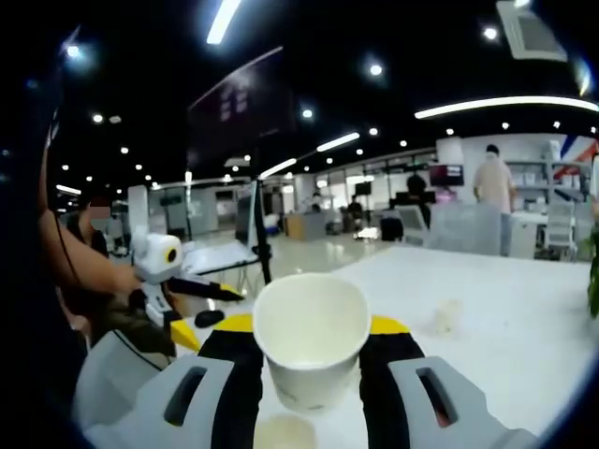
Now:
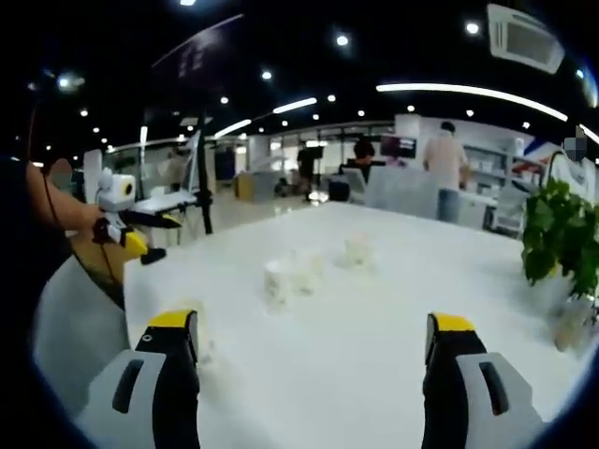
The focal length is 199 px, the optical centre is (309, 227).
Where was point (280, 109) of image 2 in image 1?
[324, 147]
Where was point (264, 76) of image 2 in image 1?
[305, 114]
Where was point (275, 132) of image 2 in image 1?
[321, 170]
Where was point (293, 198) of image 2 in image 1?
[344, 236]
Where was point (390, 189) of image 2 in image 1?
[453, 227]
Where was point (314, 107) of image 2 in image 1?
[357, 142]
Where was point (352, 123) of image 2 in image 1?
[395, 154]
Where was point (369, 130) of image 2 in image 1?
[412, 159]
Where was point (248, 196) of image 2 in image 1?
[299, 236]
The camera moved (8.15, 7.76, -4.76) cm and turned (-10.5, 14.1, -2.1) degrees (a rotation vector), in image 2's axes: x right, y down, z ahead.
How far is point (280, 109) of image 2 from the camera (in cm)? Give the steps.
Same point in image 1: (324, 147)
Lens distortion: too large to triangulate
Estimated depth: about 439.8 cm
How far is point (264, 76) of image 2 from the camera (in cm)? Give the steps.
Same point in image 1: (305, 114)
Lens distortion: too large to triangulate
Estimated depth: about 239.9 cm
